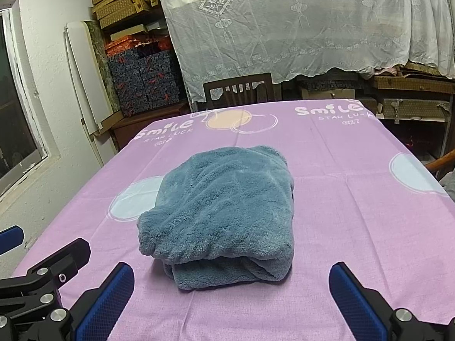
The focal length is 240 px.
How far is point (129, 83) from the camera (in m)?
1.517
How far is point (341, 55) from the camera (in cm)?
109.1
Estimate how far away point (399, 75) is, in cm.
102.8
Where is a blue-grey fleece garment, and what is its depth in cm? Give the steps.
Position in the image: (222, 212)
Edge pixels: (137, 226), (294, 210)
Size in pixels = √((294 − 137)² + (226 − 210)²) = 158 px
Physical size ≈ 18.8 cm
Distance from the camera = focal length × physical size / size in pixels = 240 × 18.8 / 158 = 28.6 cm
